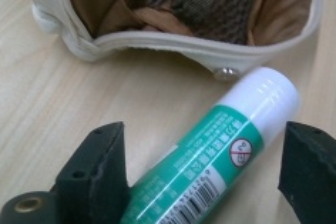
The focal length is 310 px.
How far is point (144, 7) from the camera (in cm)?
11.8
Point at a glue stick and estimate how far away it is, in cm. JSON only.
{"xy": [207, 169], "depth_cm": 9.5}
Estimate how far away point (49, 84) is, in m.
0.150
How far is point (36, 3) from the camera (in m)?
0.134
